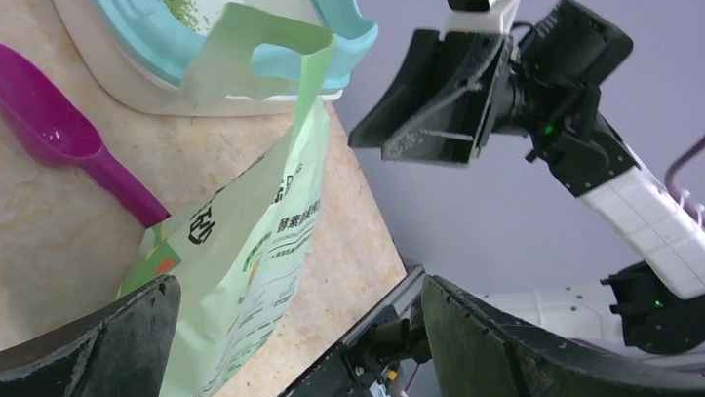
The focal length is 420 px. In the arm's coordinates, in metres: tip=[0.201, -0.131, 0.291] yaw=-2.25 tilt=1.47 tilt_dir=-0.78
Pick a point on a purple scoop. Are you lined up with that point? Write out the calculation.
Purple scoop: at (45, 123)
Going straight down, the gripper lands at: (38, 393)
Offset right in the picture ≈ -0.069 m
Offset up in the picture ≈ 0.218 m
Picture right, in the arm's axes = (cos(yaw), sin(yaw)) = (cos(-2.25), sin(-2.25)) = (-0.628, -0.778)
Picture up, in the arm's axes = (-sin(yaw), cos(yaw)) = (0.778, -0.628)
Move = offset right × picture right + offset up × picture up = -0.069 × (-0.628, -0.778) + 0.218 × (0.778, -0.628) = (0.213, -0.083) m
Goal = tip + move = (0.201, -0.131) + (0.213, -0.083) = (0.414, -0.214) m
Length of the move = √(0.213² + (-0.083)²) = 0.229 m
Lined up (within 0.02 m)? 0.229 ≥ 0.02, so no
